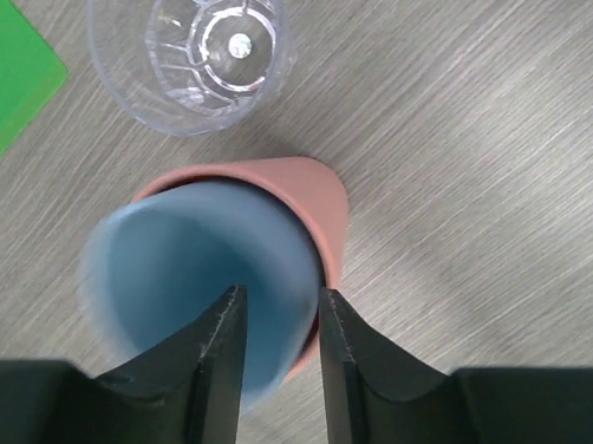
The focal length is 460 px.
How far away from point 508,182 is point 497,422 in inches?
10.23

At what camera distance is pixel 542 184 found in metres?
0.263

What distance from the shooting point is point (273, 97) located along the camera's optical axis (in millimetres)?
273

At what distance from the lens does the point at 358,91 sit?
266 mm

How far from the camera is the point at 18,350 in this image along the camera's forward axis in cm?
35.2

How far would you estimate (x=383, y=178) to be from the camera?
0.276 meters

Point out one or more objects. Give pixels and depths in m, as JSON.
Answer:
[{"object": "blue cup", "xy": [171, 279], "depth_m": 0.164}, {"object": "pink cup", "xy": [306, 201], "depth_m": 0.167}, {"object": "tumbler", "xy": [191, 45], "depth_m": 0.273}]

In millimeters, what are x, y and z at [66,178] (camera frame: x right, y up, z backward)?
(-154, 29, -308)

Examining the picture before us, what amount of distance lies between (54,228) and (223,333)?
0.885 ft

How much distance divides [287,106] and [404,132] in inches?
2.73

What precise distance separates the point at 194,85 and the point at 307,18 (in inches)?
2.97

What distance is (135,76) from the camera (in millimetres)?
236

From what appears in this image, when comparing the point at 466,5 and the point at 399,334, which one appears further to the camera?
the point at 399,334

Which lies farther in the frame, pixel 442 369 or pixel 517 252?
pixel 442 369

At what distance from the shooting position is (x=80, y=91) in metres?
0.291

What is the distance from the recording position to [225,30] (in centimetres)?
26.8

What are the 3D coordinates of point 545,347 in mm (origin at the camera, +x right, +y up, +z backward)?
(155, -79, -286)

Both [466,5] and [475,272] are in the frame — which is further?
[475,272]
